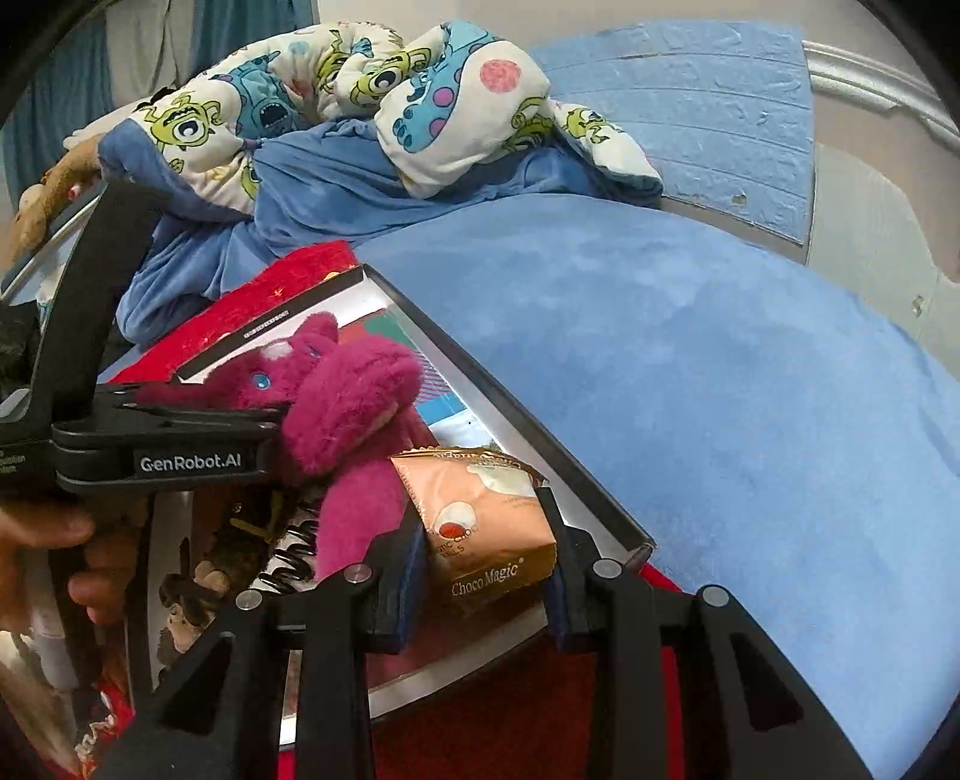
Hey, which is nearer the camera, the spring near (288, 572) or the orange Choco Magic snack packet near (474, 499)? The orange Choco Magic snack packet
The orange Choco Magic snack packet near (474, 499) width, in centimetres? 3.0 centimetres
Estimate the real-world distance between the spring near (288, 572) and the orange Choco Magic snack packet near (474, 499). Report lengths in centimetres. 9.6 centimetres
